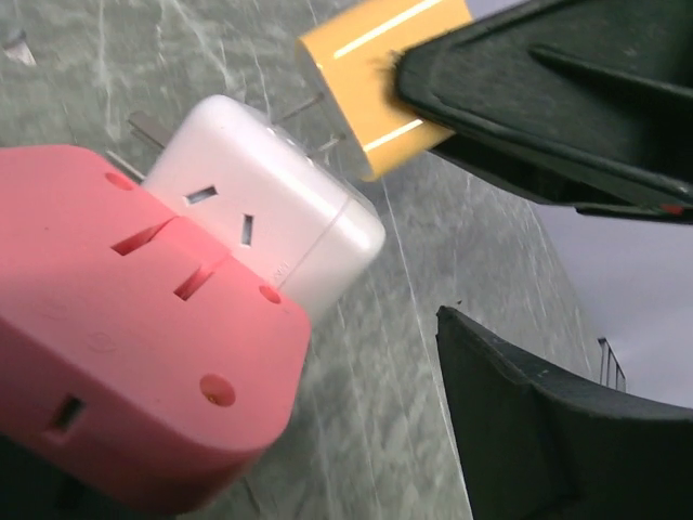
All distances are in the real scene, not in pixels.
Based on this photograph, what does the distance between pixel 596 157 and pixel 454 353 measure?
0.07m

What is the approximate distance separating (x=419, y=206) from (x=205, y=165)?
0.25 meters

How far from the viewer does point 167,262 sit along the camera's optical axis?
0.08m

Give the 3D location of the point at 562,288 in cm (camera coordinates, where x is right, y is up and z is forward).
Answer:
(30.0, -3.6, 58.2)

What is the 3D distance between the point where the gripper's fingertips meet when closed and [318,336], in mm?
56

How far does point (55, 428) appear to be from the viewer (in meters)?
0.05

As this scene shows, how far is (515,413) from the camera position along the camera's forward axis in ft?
0.26

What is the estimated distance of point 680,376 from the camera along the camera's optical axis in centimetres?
62.1

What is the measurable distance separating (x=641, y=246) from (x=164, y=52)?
645mm

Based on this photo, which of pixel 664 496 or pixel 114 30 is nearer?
pixel 664 496

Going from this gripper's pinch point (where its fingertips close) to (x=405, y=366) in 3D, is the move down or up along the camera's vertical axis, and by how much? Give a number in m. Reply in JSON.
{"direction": "down", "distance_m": 0.042}

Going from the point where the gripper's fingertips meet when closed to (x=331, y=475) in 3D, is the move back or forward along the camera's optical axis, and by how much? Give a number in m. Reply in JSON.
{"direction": "forward", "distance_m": 0.029}

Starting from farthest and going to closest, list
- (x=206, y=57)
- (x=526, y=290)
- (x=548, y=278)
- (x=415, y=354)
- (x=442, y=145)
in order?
1. (x=548, y=278)
2. (x=526, y=290)
3. (x=415, y=354)
4. (x=206, y=57)
5. (x=442, y=145)

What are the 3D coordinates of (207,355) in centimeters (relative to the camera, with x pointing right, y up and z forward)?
(-2.2, -1.5, 6.8)

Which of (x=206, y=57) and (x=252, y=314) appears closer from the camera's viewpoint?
(x=252, y=314)

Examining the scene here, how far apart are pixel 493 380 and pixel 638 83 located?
0.08 metres

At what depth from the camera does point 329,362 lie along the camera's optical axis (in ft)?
0.66

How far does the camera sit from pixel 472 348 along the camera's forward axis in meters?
0.11

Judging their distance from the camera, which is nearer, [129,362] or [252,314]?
[129,362]

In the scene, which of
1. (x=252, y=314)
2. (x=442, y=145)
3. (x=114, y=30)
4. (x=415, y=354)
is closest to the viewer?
(x=252, y=314)

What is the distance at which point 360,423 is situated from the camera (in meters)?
0.20

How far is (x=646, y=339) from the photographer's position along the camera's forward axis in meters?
0.63

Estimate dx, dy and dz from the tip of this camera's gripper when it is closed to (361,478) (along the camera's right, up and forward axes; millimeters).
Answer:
(13, -79, 41)

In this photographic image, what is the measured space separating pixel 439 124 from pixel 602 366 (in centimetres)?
62.2

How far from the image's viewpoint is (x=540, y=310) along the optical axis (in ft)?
1.54

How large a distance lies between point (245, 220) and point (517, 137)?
0.230ft

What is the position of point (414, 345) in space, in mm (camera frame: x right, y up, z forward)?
(42, -50, 259)
